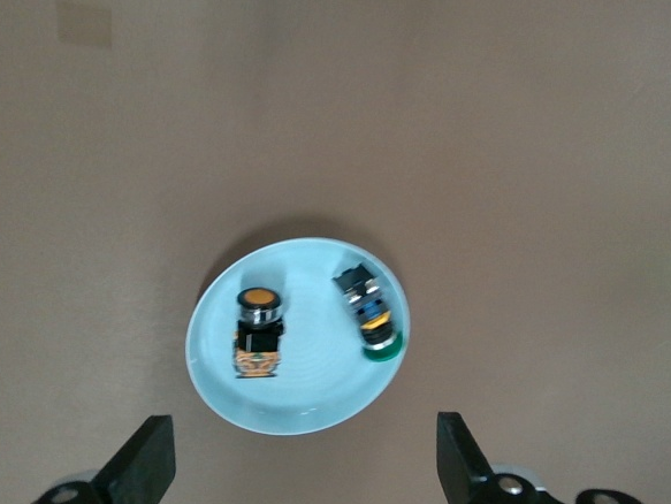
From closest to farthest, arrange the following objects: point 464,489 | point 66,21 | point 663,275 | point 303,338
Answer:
point 464,489 → point 66,21 → point 303,338 → point 663,275

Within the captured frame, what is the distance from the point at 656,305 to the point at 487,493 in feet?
1.632

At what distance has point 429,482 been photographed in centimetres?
49.1

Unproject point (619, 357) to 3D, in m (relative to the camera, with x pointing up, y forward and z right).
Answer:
(-0.119, 0.498, 0.321)

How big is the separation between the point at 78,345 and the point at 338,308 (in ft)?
0.678

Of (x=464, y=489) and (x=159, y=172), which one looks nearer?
(x=464, y=489)

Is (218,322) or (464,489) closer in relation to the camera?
(464,489)

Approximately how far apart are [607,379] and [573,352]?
71 mm

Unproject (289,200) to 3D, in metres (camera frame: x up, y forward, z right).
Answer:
(0.039, 0.344, -0.035)

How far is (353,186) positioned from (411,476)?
1.081ft

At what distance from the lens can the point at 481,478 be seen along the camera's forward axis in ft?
0.366

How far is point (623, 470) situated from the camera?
572 millimetres

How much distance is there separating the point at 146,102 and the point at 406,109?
0.186m

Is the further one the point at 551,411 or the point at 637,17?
the point at 551,411

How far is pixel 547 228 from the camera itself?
0.413 metres

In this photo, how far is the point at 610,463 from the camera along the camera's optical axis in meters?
0.561

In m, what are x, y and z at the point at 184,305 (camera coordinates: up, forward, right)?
(-0.042, 0.352, -0.119)

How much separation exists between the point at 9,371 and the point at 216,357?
0.152m

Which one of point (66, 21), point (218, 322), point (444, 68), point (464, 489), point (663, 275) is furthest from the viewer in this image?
point (663, 275)

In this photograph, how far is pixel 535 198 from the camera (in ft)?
1.306

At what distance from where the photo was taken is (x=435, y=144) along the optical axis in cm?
35.7

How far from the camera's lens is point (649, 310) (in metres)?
0.484

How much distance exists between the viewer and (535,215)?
40.5 cm
